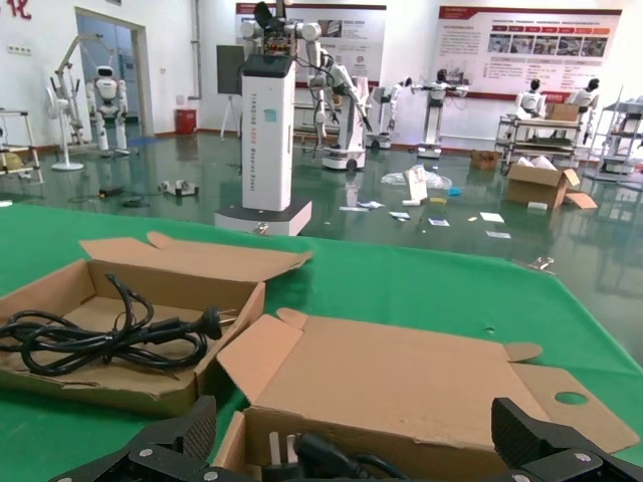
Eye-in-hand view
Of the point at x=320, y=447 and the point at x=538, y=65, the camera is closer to the point at x=320, y=447.
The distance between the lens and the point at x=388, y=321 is 20.3 inches.
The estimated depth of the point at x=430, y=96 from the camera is 238.9 inches.
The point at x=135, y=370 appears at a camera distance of 15.5 inches.
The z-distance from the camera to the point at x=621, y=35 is 220.5 inches.
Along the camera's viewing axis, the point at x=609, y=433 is 11.8 inches out.
